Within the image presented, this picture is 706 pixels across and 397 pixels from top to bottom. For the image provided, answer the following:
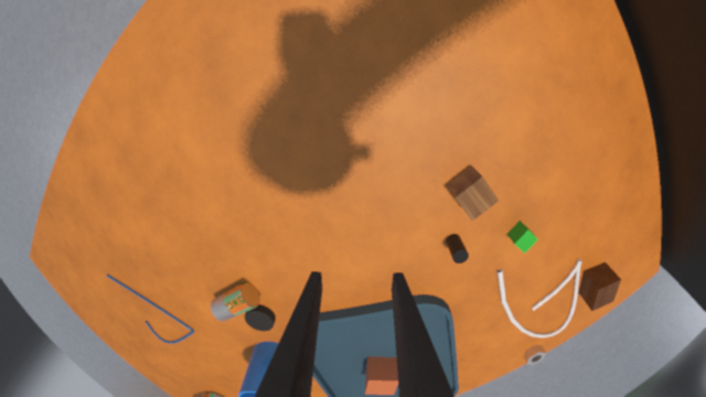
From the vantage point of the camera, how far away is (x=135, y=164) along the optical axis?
287 millimetres

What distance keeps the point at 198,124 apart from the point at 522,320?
48.1 centimetres

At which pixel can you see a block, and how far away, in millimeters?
[472,193], 253 millimeters

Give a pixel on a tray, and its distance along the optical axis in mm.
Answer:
(375,340), 377 mm

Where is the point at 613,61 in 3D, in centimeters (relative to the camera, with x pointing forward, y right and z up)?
(21.4, 28.2, 14.8)

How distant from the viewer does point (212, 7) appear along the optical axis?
219mm

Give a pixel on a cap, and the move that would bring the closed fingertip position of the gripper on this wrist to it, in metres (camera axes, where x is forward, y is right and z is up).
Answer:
(457, 248), offset (0.167, 0.101, -0.017)

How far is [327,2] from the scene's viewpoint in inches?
8.61

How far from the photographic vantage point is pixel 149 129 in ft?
0.883

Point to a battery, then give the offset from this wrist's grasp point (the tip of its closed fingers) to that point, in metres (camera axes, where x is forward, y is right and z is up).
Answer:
(235,301), offset (0.206, -0.139, -0.088)

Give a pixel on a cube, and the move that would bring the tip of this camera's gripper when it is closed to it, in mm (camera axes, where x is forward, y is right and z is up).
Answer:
(522,236), offset (166, 176, -8)

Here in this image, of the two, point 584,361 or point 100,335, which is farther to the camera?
point 584,361

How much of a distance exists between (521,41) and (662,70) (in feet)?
0.640

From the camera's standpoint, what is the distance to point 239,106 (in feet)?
0.850

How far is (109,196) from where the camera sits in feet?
1.005

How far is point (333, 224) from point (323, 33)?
0.604ft

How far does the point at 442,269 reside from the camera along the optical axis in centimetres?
32.7

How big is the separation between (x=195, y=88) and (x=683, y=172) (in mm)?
588

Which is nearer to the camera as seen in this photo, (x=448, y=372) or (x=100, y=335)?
(x=448, y=372)

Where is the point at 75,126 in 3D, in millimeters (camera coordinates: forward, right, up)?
(266, -361, 94)

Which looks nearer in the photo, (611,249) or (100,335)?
(611,249)

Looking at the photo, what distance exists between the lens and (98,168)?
0.290 meters
